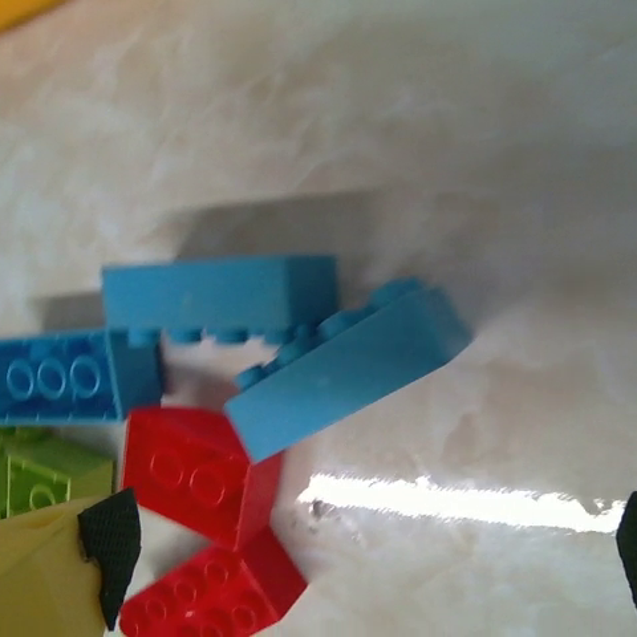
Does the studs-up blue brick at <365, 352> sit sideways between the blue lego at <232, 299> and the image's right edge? yes
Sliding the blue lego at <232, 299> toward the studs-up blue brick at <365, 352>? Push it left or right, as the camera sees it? right
